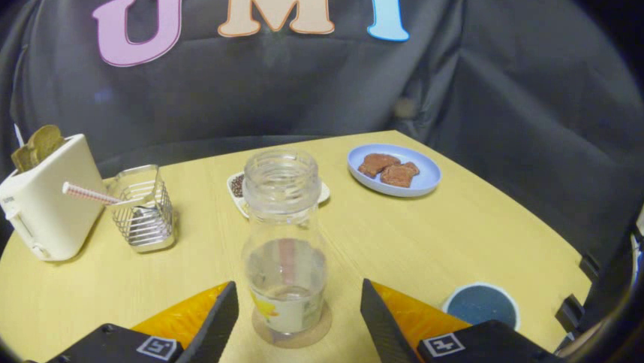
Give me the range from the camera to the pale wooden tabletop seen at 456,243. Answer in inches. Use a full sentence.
The camera's distance to the pale wooden tabletop seen at 456,243 comes out to 12.7 inches.
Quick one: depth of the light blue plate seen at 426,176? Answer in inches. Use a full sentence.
From where the picture was taken, the light blue plate seen at 426,176 is about 19.2 inches away.
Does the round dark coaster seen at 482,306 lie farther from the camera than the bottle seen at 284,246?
Yes
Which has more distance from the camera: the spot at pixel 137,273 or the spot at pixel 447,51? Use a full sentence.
In this photo, of the spot at pixel 447,51 and the spot at pixel 137,273, the more distant one is the spot at pixel 447,51.
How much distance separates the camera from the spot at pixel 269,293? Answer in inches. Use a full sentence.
From the lens, the spot at pixel 269,293 is about 5.6 inches away.
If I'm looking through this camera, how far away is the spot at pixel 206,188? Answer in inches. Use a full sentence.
Relative to the camera, the spot at pixel 206,188 sits at a depth of 15.9 inches.
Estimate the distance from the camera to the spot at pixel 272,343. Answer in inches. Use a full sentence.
The distance from the camera to the spot at pixel 272,343 is 7.3 inches.
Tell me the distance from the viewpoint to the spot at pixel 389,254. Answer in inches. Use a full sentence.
The spot at pixel 389,254 lies at roughly 12.2 inches from the camera.
